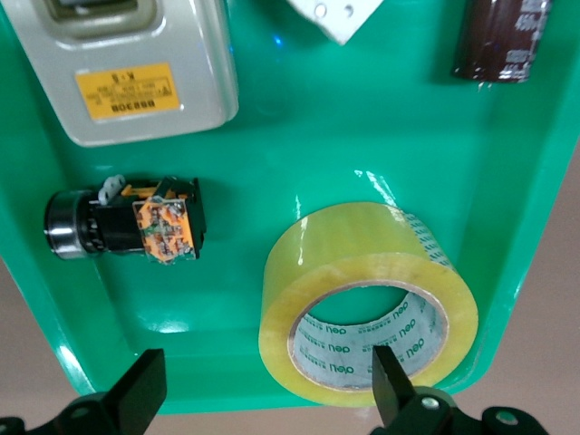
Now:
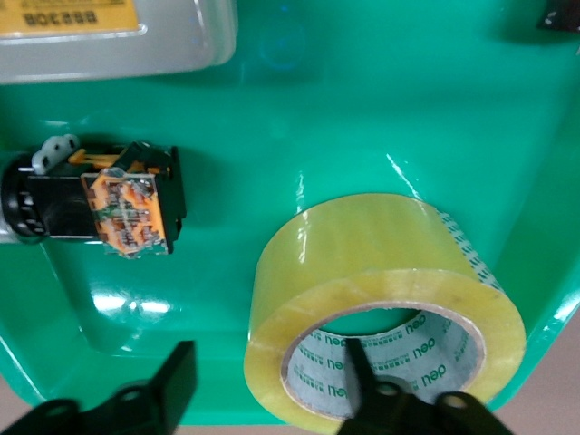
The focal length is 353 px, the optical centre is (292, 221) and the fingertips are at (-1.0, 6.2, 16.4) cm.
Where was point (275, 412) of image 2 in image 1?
[287, 385]
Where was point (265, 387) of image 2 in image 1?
[276, 362]
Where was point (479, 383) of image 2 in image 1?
[448, 347]
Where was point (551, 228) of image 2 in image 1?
[493, 220]
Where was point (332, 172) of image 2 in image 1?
[318, 188]
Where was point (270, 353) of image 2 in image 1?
[278, 331]
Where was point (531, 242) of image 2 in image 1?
[481, 232]
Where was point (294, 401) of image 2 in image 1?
[301, 374]
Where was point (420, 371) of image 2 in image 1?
[405, 346]
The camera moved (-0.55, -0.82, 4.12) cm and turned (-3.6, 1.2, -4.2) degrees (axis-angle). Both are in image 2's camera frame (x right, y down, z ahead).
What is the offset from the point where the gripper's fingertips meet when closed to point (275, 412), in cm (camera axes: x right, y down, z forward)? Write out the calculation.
Match in image 1: (287, 385)
Lens distortion: small
With the camera's turn undone = (287, 385) rotated by (3.6, -1.2, 4.2) degrees = (269, 358)
Shift in y = 358 - 412 = -54 px
Pixels from centre = 358 - 221 = 137 px
Depth = (focal length * move down - pixels from centre * move ahead) / shift = (353 * (-0.82) - 137 * 4.12) / (-54) = (-289.46 - 564.44) / (-54) = -853.9 / (-54) = 15.8 cm
Right of the camera ≈ -0.8 cm
Down from the camera ≈ 8.7 cm
Offset = (right, down, depth) - fingertips = (-0.8, 8.7, 15.8) - (-1.0, 6.2, 16.4) = (0.2, 2.5, -0.6) cm
Would the fingertips close on that exact spot? no
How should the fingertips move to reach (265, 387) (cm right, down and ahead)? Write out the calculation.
Match in image 1: (276, 362)
Lens distortion: small
With the camera's turn undone = (276, 362) rotated by (3.6, -1.2, 4.2) degrees = (260, 335)
Shift in y = 335 - 387 = -52 px
Pixels from centre = 335 - 221 = 114 px
Depth = (focal length * move down - pixels from centre * move ahead) / shift = (353 * (-0.82) - 114 * 4.12) / (-52) = (-289.46 - 469.68) / (-52) = -759.14 / (-52) = 14.6 cm
Right of the camera = (x - centre x) * depth / focal length = (265 - 292) * 14.6 / 353 = -1.1 cm
Down from the camera = (y - centre y) * depth / focal length = (387 - 221) * 14.6 / 353 = 6.9 cm
Offset = (right, down, depth) - fingertips = (-1.1, 6.9, 14.6) - (-1.0, 6.2, 16.4) = (-0.1, 0.7, -1.8) cm
Would the fingertips close on that exact spot? yes
